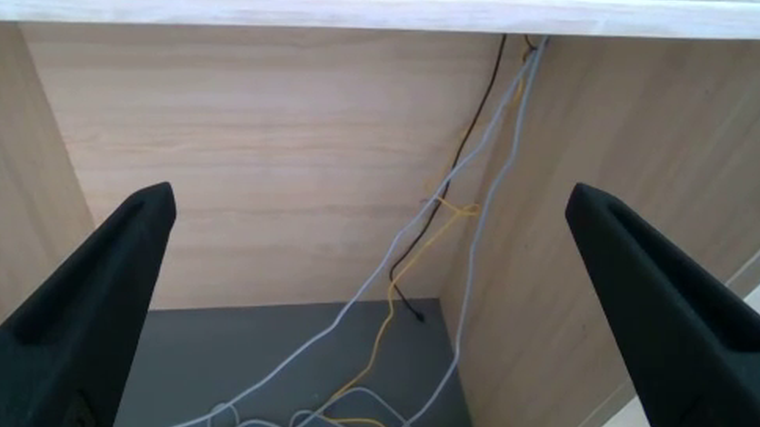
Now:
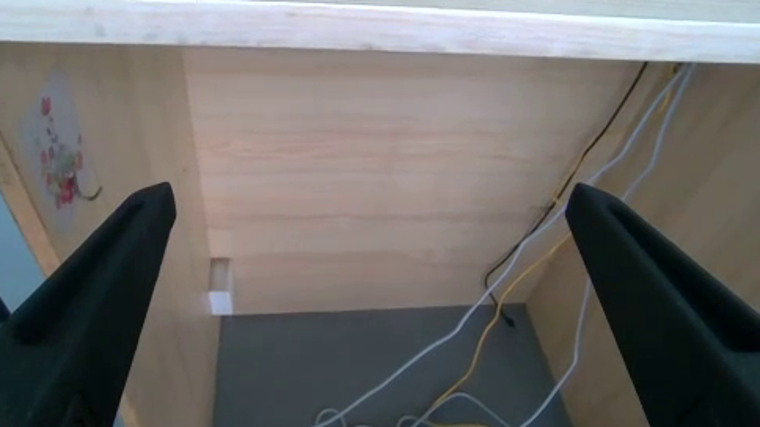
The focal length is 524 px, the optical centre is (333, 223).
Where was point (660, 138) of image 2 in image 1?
[522, 128]
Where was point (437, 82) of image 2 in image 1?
[291, 73]
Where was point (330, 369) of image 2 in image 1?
[230, 362]
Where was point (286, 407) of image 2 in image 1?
[181, 398]
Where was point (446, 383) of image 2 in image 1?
[346, 377]
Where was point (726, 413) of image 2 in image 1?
on the gripper
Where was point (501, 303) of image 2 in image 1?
[413, 299]
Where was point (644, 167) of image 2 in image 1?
[512, 157]
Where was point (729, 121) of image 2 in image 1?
[568, 108]
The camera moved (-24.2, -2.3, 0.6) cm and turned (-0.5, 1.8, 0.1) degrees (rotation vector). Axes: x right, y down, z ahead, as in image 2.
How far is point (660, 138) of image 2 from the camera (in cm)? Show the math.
In image 1: (522, 128)
Lens distortion: small
With the camera's turn undone = (522, 128) rotated by (0.5, -1.8, -0.1) degrees = (504, 124)
Disparity in x = 504 - 660 = -156 px
Pixels from centre = 504 - 333 = 171 px
Depth = (focal length · move right - pixels from centre · move ahead) / disparity = (524 · (-24.2) - 171 · 0.6) / (-156) = (-12680.8 - 102.6) / (-156) = -12783.4 / (-156) = 81.9 cm
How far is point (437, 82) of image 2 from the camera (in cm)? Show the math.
In image 1: (291, 73)
Lens distortion: small
With the camera's turn undone = (291, 73) rotated by (0.5, -1.8, -0.1) degrees = (274, 68)
Disparity in x = 274 - 437 = -163 px
Pixels from centre = 274 - 333 = -59 px
Depth = (focal length · move right - pixels from centre · move ahead) / disparity = (524 · (-24.2) - (-59) · 0.6) / (-163) = (-12680.8 - (-35.4)) / (-163) = -12645.4 / (-163) = 77.6 cm
